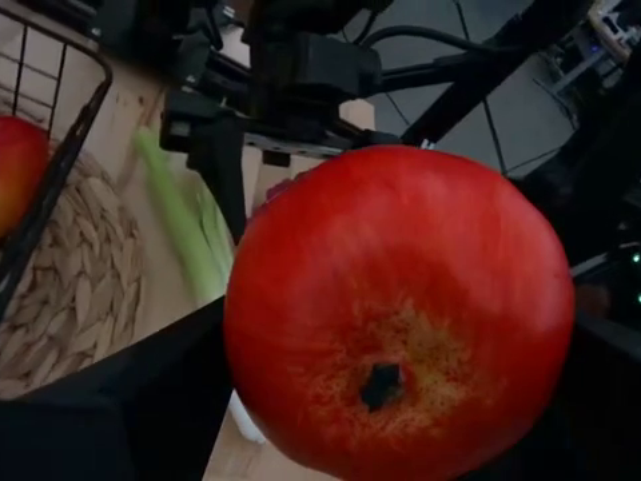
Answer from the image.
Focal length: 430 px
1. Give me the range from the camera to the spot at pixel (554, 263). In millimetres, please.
77 mm
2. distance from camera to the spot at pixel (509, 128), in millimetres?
3448 mm
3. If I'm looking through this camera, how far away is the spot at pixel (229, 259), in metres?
0.446 m
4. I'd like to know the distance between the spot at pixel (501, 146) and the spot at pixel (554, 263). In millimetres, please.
3461 mm
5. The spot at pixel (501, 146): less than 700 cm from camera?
yes
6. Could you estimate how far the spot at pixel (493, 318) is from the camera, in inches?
2.8 in
